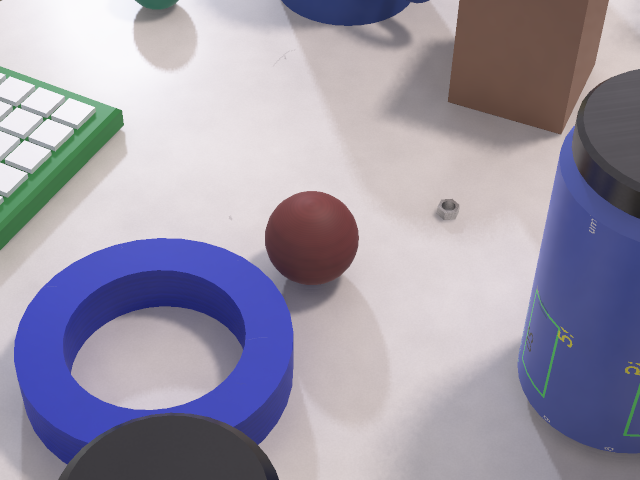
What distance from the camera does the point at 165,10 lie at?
2.347 ft

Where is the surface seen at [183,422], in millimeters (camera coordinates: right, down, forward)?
(-40, 54, 358)

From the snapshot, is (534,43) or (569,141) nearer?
(569,141)

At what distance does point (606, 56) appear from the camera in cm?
69.0

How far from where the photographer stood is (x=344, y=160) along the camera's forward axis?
2.049ft

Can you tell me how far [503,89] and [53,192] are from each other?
0.236m

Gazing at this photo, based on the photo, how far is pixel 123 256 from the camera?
541 millimetres

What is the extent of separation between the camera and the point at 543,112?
63.6 centimetres

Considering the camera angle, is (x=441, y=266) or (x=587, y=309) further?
(x=441, y=266)

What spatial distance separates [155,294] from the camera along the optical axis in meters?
0.546

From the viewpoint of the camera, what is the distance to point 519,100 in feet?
2.091

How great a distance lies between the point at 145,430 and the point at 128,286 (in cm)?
18.9

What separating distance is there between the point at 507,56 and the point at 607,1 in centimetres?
7.1

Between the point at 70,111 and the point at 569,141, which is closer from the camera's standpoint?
the point at 569,141

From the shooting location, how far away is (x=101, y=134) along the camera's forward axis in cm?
62.1

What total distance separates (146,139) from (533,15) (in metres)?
0.207

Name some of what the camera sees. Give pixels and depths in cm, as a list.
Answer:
- ball (311, 238): 53.3 cm

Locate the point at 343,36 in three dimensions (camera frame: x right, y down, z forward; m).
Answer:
(0.013, -0.117, 0.700)
